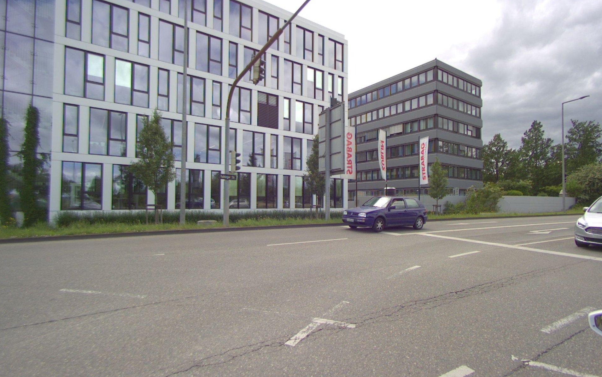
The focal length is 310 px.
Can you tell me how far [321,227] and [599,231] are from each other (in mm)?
8546

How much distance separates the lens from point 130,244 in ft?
26.8

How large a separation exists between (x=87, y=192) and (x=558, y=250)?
952 inches

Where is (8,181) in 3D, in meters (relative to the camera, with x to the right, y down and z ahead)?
(-20.14, -0.49, 21.50)

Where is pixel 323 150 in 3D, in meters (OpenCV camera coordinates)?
(1.19, -1.90, 16.19)

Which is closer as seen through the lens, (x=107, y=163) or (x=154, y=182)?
(x=154, y=182)

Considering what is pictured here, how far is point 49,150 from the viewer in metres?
19.2

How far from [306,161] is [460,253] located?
17.5 meters

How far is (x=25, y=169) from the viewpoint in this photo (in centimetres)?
1933

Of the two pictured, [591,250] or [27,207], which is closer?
[591,250]

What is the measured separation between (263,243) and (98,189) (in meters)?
17.2

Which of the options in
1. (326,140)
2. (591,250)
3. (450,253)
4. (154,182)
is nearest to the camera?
(450,253)

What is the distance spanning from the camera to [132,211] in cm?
2096

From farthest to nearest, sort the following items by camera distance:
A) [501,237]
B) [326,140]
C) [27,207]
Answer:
[27,207]
[326,140]
[501,237]

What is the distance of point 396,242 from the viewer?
9246 millimetres

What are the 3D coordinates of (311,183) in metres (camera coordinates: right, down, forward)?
(0.80, -0.34, 23.80)

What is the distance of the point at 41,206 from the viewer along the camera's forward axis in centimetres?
1945

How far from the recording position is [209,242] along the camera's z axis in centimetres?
865

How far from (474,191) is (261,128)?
23.4 m

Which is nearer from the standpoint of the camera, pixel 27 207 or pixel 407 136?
pixel 27 207

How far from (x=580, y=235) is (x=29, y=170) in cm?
2726

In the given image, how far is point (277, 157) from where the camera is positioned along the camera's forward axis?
2853 centimetres

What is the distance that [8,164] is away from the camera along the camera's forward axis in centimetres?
1895
